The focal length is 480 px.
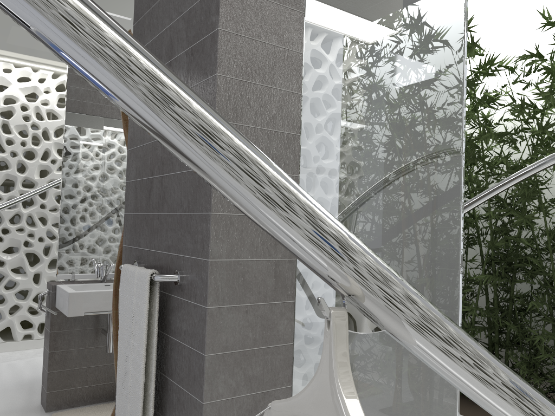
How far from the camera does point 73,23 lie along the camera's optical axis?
0.41m

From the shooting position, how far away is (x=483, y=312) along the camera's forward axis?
4223 mm

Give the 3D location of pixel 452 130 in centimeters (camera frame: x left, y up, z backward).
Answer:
(-73, 33, -201)

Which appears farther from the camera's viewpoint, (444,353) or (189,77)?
(189,77)

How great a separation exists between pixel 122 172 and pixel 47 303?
1.06 metres

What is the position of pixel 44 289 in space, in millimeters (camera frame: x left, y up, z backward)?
(2597, -910, -5362)

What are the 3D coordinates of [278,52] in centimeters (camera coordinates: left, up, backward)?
(0, 49, -150)

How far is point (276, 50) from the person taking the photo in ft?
4.92

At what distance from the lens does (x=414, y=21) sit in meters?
1.88

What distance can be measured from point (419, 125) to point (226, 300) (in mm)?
1046

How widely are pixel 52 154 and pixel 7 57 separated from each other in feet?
3.59

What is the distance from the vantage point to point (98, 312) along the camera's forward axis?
3.03m

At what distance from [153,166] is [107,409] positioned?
7.34 ft

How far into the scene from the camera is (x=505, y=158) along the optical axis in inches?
154

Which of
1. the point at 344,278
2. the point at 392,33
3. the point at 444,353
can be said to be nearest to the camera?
the point at 344,278

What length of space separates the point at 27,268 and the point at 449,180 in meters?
4.82

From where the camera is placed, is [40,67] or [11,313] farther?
[11,313]

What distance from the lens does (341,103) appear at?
1654mm

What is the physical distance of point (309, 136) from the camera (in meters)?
1.57

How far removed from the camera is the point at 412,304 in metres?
0.51

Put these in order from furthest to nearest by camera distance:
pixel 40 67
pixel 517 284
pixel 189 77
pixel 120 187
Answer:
pixel 40 67, pixel 517 284, pixel 120 187, pixel 189 77

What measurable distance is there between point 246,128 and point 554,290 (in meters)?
3.61

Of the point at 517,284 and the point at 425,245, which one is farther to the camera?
the point at 517,284
